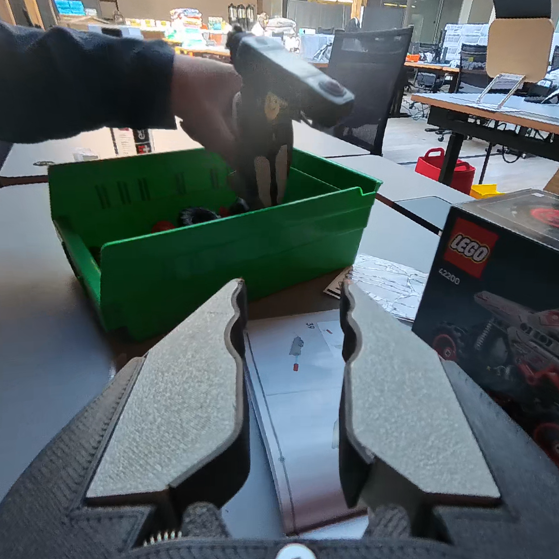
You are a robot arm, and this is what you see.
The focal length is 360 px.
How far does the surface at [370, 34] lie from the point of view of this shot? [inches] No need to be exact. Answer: 59 in
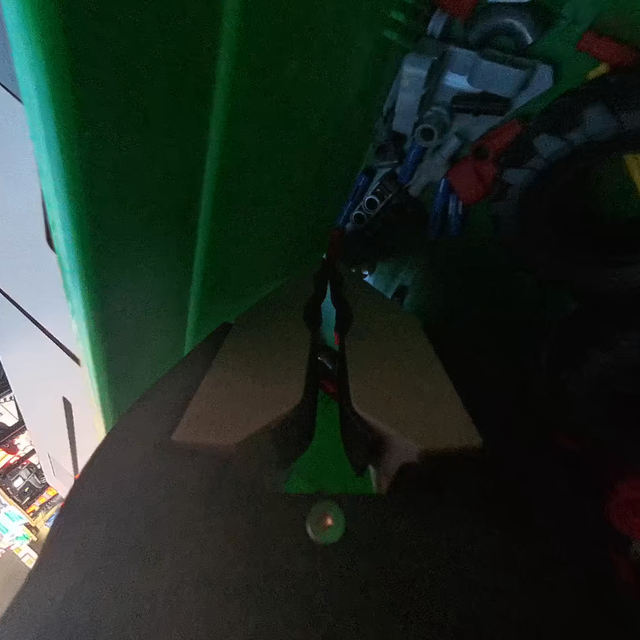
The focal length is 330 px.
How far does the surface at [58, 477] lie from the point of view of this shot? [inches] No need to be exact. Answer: 39 in
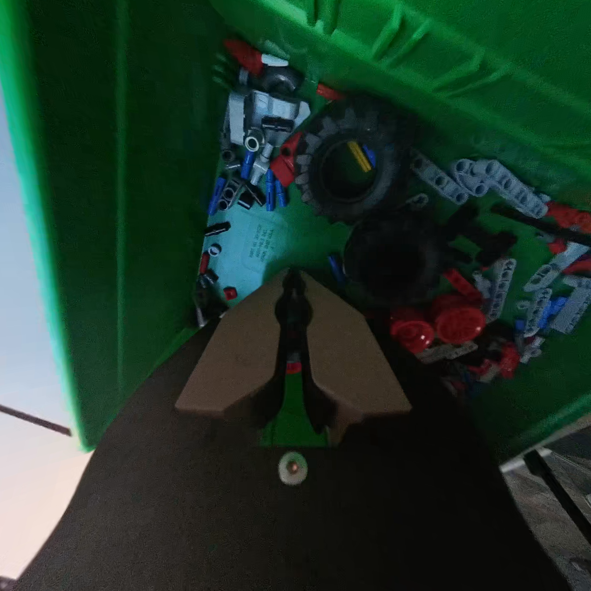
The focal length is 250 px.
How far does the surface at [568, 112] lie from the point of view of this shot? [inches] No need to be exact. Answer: 3 in
